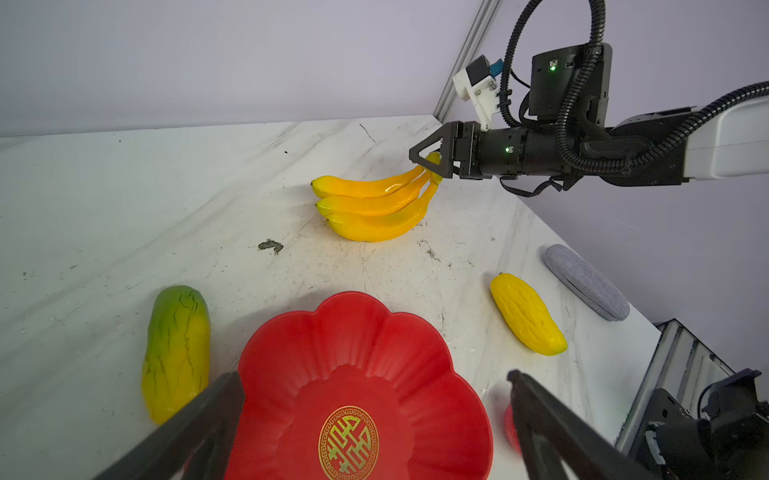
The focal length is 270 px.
Pushing the green-yellow fruit @ 174,371 to the yellow ridged fruit @ 532,325 moves it, in depth from the camera, farther
For the green-yellow fruit @ 174,371 to get to the yellow ridged fruit @ 532,325, it must be dragged across the image to the right.
In the photo, the red fruit bowl @ 361,405 appears, relative to the yellow ridged fruit @ 532,325, more to the left.
In image terms, the vertical direction the red fruit bowl @ 361,405 must move to reach the yellow ridged fruit @ 532,325 is up.
